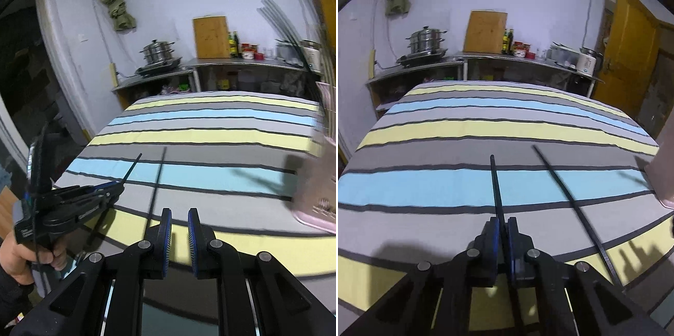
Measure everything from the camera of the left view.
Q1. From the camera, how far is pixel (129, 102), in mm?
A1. 1430 mm

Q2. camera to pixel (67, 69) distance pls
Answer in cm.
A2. 86.0 cm

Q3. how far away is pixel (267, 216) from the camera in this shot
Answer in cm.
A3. 15.3 cm

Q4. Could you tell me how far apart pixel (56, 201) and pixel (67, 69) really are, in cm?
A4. 125.1 cm

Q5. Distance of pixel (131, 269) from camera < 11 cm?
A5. Yes

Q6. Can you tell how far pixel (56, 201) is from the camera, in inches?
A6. 5.7 in

